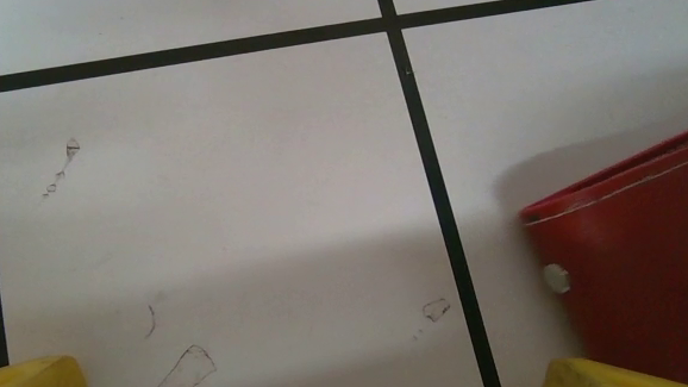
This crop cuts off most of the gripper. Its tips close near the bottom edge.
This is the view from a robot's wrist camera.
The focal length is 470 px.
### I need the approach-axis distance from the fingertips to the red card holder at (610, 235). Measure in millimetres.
16

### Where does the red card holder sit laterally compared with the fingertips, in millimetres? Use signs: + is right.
62

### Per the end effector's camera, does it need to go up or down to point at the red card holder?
up

